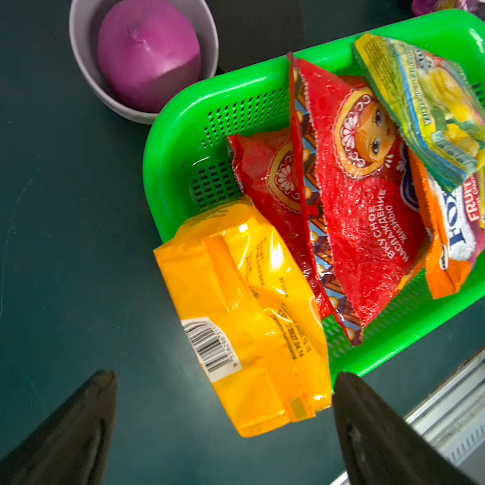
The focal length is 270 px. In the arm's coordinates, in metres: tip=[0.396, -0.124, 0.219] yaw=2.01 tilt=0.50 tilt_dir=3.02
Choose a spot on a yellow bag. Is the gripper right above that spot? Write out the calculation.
Yellow bag: at (244, 310)
Going straight down, the gripper lands at: (194, 320)
Offset right in the image ≈ 0.028 m
Offset up in the image ≈ 0.007 m
Image right, in the arm's axes = (cos(yaw), sin(yaw)) = (cos(2.01), sin(2.01)) = (-0.425, 0.905)
Image up, in the arm's axes = (-sin(yaw), cos(yaw)) = (-0.905, -0.425)
Move = offset right · image right + offset up · image up = 0.028 · (-0.425, 0.905) + 0.007 · (-0.905, -0.425) = (-0.018, 0.022) m
Target = tip + move = (0.396, -0.124) + (-0.018, 0.022) = (0.378, -0.102) m
Length of the move = √((-0.018)² + 0.022²) = 0.028 m
Lined up (within 0.02 m)? 0.028 ≥ 0.02, so no
